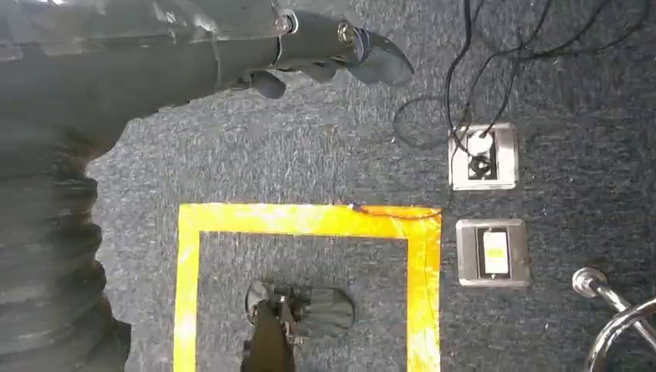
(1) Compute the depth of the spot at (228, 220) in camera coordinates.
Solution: About 709 millimeters.
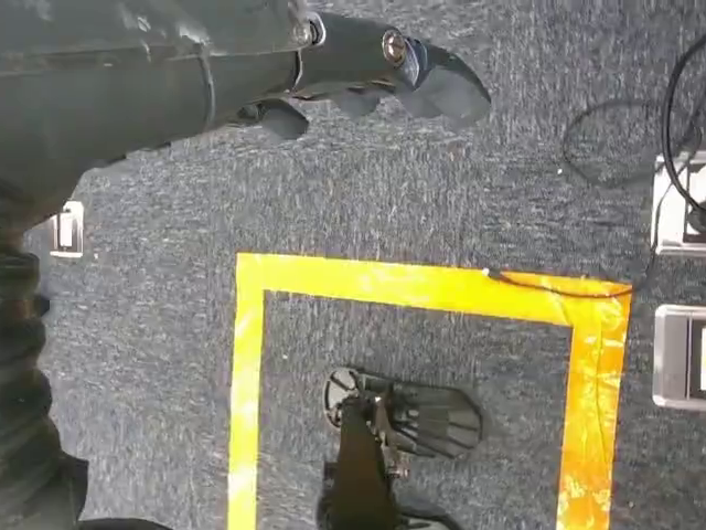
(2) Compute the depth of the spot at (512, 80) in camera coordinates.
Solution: About 555 millimeters.
